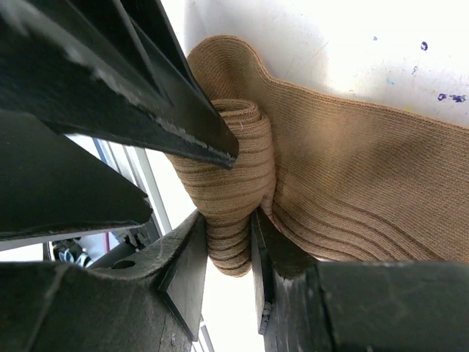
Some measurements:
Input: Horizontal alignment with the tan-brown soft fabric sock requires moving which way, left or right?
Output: right
